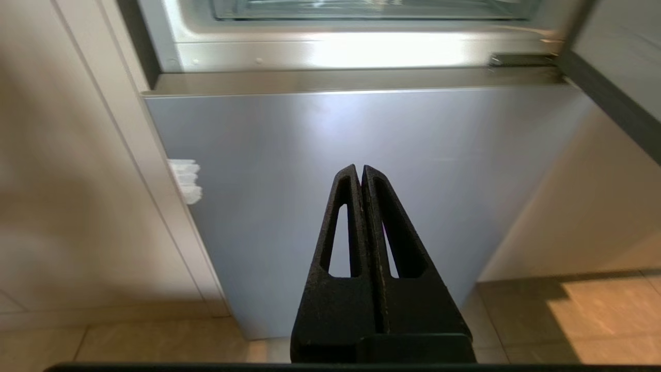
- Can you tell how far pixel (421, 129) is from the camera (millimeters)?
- ~489 millimeters
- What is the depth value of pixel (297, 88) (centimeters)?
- ~43.6 centimeters
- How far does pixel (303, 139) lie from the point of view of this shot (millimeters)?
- ~477 millimeters
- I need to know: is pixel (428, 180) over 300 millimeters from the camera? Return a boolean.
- True
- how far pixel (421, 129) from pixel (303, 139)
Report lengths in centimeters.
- ~17.0 centimeters
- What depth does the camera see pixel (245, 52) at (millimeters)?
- ~451 millimeters
